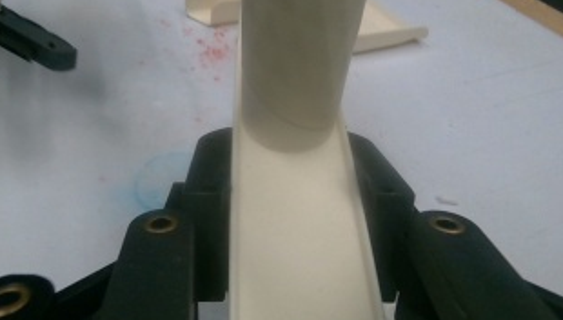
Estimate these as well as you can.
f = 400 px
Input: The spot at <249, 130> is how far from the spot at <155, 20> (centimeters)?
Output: Straight line: 26.9 cm.
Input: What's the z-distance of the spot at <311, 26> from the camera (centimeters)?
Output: 7.3 cm, roughly.
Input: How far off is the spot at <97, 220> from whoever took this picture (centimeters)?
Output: Roughly 19.0 cm from the viewpoint.
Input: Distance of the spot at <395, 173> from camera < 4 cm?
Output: No.
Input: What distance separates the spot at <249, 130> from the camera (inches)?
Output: The depth is 3.7 in.
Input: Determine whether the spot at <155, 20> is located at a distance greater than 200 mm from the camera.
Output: Yes.
